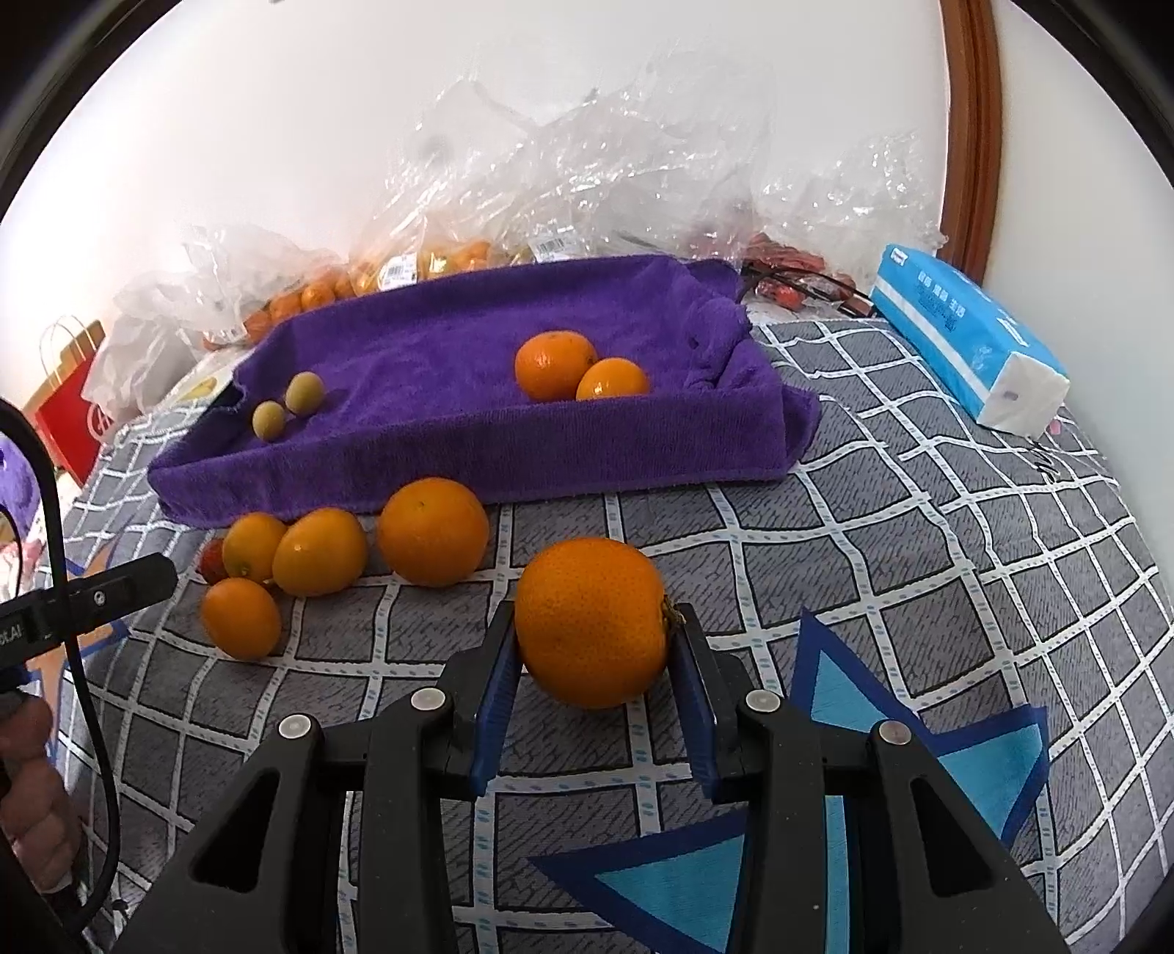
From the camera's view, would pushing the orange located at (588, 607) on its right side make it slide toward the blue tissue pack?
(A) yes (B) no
(B)
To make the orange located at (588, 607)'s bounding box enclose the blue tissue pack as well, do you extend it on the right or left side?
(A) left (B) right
(B)
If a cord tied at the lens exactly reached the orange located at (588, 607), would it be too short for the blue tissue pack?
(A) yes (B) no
(A)
